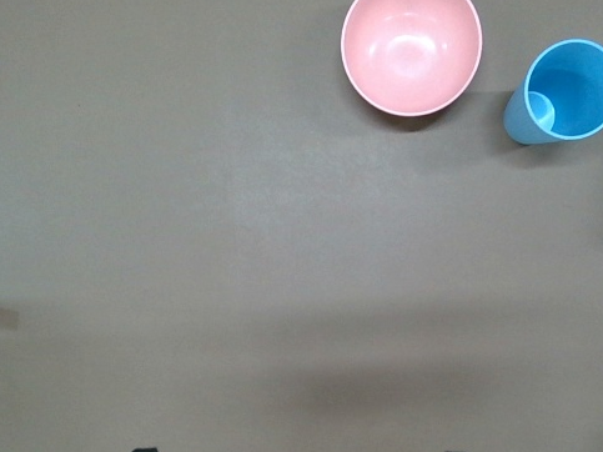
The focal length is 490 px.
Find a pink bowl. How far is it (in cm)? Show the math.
Pixel: (411, 41)
Edges: (341, 50), (481, 50)
Apparent size = 481 - 341 = 140 px
True size ≈ 13.5 cm
Distance from the camera = focal length × true size / apparent size = 490 × 13.5 / 140 = 47.2 cm
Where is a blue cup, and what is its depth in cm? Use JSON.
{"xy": [566, 100], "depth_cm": 48.5}
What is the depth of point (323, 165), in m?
0.529
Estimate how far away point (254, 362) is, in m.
0.557
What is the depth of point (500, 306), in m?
0.541
